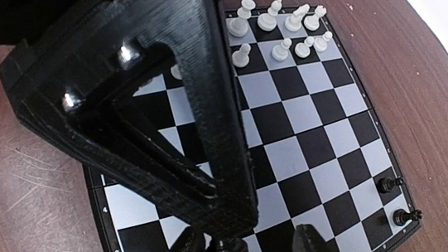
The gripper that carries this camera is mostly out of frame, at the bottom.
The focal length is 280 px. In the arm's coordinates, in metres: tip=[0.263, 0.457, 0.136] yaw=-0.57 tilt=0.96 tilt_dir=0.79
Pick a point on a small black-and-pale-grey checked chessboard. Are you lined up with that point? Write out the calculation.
Small black-and-pale-grey checked chessboard: pixel (320, 151)
Spot straight below the gripper: (249, 239)
Offset right in the picture ≈ 0.097 m
Offset up in the picture ≈ 0.071 m
Picture right, in the arm's axes = (cos(yaw), sin(yaw)) = (cos(-0.57), sin(-0.57)) = (0.842, -0.540)
Picture up, in the arm's axes = (-sin(yaw), cos(yaw)) = (0.540, 0.842)
Move = offset right × picture right + offset up × picture up = 0.097 × (0.842, -0.540) + 0.071 × (0.540, 0.842) = (0.120, 0.007) m
Goal = tip + move = (0.263, 0.457) + (0.120, 0.007) = (0.383, 0.464) m
Distance to move = √(0.120² + 0.007²) = 0.120 m
Lined up (within 0.02 m)? 0.120 ≥ 0.02, so no
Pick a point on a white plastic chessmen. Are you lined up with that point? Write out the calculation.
White plastic chessmen: pixel (280, 51)
Spot straight below the gripper: (249, 239)
Offset right in the picture ≈ 0.061 m
Offset up in the picture ≈ 0.161 m
Picture right, in the arm's axes = (cos(yaw), sin(yaw)) = (cos(-0.57), sin(-0.57)) = (0.842, -0.540)
Picture up, in the arm's axes = (-sin(yaw), cos(yaw)) = (0.540, 0.842)
Move = offset right × picture right + offset up × picture up = 0.061 × (0.842, -0.540) + 0.161 × (0.540, 0.842) = (0.138, 0.103) m
Goal = tip + move = (0.263, 0.457) + (0.138, 0.103) = (0.401, 0.560) m
Distance to move = √(0.138² + 0.103²) = 0.172 m
Lined up (within 0.02 m)? 0.172 ≥ 0.02, so no
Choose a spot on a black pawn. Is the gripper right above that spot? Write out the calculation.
Black pawn: pixel (402, 215)
Spot straight below the gripper: (249, 239)
Offset right in the picture ≈ 0.182 m
Offset up in the picture ≈ 0.004 m
Picture right, in the arm's axes = (cos(yaw), sin(yaw)) = (cos(-0.57), sin(-0.57)) = (0.842, -0.540)
Picture up, in the arm's axes = (-sin(yaw), cos(yaw)) = (0.540, 0.842)
Move = offset right × picture right + offset up × picture up = 0.182 × (0.842, -0.540) + 0.004 × (0.540, 0.842) = (0.155, -0.095) m
Goal = tip + move = (0.263, 0.457) + (0.155, -0.095) = (0.418, 0.362) m
Distance to move = √(0.155² + (-0.095)²) = 0.182 m
Lined up (within 0.02 m)? 0.182 ≥ 0.02, so no
